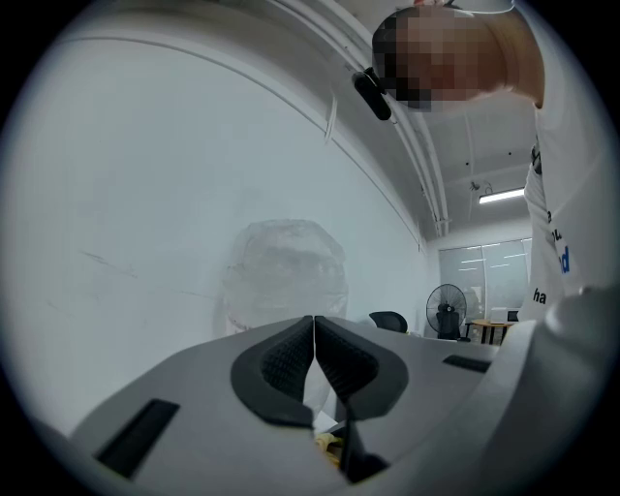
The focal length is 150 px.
the camera and the spot at pixel 211,224 less than 6 in apart? Format: JSON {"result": false}
Let me know the depth of the spot at pixel 350,125. (in inches) Format: JSON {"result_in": 41.0}
Is the spot at pixel 326,138 more than 51 in from where the picture was taken? Format: JSON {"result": false}
Estimate the camera's range to the spot at pixel 272,185. (in inches) Format: JSON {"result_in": 19.2}
Depth comparison between the spot at pixel 315,299 and the spot at pixel 202,126: which is farther? Format: JSON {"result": "spot at pixel 202,126"}
